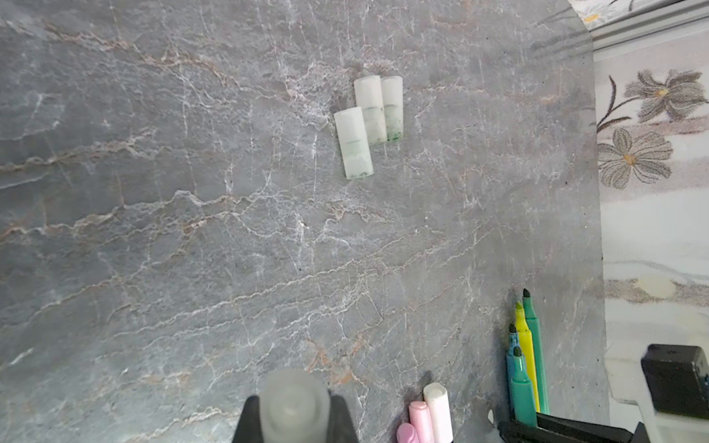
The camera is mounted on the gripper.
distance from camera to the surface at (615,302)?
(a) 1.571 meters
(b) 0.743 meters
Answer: b
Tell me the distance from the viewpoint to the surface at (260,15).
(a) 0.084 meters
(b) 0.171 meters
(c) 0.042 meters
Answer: b
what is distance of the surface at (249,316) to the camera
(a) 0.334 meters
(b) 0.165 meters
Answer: b
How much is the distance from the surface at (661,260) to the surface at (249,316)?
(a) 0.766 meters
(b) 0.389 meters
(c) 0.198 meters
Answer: a
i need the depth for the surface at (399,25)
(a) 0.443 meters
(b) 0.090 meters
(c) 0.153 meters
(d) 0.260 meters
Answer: d
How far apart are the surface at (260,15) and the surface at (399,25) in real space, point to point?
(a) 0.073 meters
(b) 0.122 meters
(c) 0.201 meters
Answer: b
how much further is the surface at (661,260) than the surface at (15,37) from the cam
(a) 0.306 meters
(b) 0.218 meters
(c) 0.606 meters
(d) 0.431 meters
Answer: c
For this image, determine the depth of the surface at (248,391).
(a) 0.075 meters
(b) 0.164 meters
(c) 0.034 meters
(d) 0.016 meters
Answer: b
